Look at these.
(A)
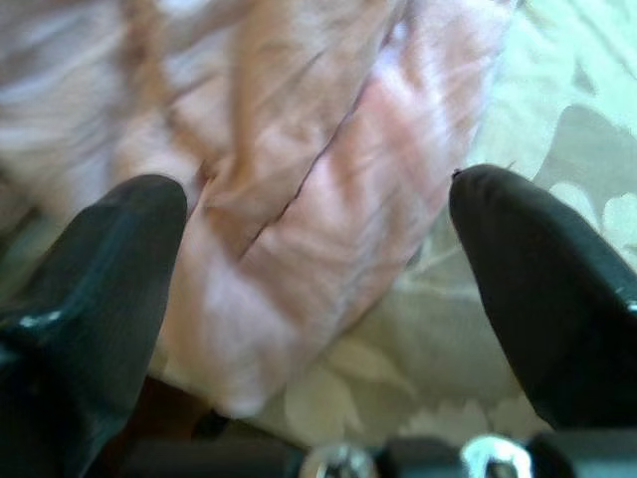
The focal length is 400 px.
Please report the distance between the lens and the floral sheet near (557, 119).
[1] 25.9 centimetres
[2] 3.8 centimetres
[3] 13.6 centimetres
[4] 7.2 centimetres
[3] 13.6 centimetres
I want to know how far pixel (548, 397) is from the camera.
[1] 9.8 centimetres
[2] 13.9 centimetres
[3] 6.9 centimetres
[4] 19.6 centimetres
[3] 6.9 centimetres
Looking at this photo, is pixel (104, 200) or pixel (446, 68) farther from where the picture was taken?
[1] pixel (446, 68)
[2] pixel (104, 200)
[1] pixel (446, 68)
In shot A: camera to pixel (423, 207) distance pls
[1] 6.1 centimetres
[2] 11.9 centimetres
[2] 11.9 centimetres
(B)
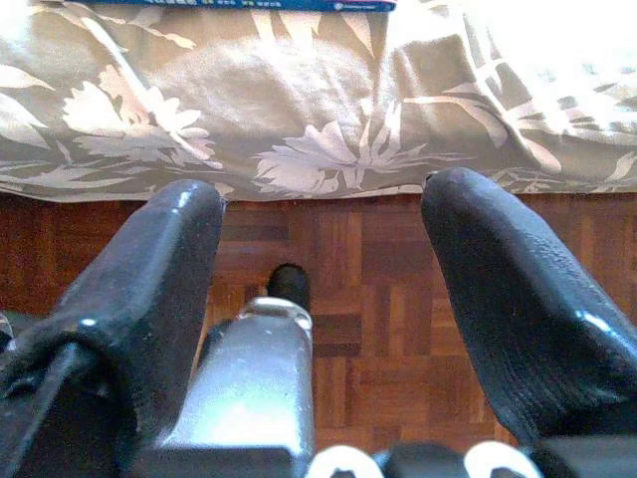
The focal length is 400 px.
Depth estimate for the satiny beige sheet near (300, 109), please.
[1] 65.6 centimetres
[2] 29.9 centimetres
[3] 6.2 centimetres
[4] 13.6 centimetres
[2] 29.9 centimetres
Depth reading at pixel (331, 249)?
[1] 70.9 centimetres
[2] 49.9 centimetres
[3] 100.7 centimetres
[1] 70.9 centimetres
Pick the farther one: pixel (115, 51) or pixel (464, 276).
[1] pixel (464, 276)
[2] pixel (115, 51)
[2] pixel (115, 51)
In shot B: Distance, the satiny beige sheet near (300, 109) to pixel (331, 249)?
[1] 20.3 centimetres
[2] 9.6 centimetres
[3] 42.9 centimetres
[3] 42.9 centimetres
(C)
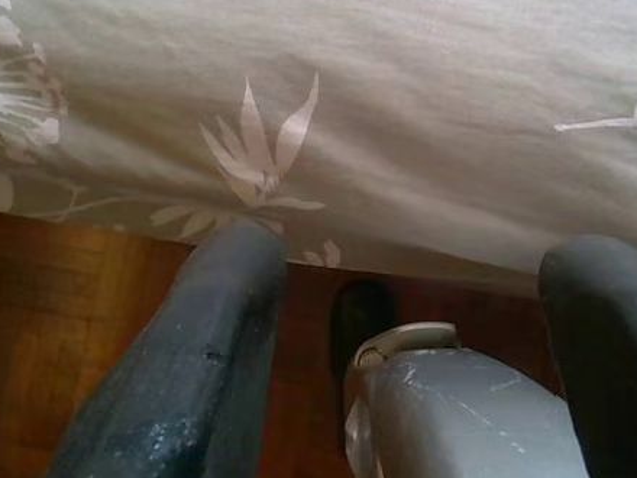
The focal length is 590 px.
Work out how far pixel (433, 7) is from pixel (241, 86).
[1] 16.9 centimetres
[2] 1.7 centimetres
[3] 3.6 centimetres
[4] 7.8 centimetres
[4] 7.8 centimetres
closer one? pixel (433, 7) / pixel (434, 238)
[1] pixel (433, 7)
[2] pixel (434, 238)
[1] pixel (433, 7)
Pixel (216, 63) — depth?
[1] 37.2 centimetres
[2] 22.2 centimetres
[2] 22.2 centimetres
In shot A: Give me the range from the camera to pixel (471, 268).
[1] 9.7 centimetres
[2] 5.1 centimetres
[1] 9.7 centimetres
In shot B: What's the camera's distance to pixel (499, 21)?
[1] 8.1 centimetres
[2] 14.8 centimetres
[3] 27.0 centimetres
[3] 27.0 centimetres
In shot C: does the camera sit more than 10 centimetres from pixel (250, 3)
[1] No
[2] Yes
[2] Yes
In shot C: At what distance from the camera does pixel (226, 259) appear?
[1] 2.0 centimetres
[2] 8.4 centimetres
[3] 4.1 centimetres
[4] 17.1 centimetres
[2] 8.4 centimetres
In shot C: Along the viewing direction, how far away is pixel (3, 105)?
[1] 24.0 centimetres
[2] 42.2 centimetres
[1] 24.0 centimetres
